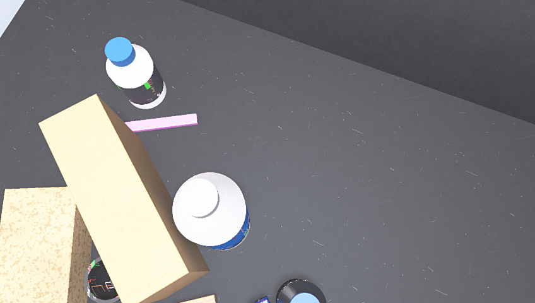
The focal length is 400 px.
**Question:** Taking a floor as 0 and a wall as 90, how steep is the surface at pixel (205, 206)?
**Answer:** About 0°

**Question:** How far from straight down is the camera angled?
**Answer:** About 16°

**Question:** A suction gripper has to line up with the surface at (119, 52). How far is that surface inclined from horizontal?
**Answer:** About 0°

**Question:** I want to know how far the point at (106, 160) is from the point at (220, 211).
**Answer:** About 123 millimetres

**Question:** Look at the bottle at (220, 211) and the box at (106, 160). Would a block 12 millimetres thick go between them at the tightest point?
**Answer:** No

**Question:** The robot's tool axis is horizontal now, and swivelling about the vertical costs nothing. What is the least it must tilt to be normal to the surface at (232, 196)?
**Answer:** About 29°

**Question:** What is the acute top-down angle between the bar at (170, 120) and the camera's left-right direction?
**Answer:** About 8°

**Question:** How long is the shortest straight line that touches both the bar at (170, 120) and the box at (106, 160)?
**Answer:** About 9 millimetres

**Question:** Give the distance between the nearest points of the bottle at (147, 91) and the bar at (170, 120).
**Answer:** About 17 millimetres

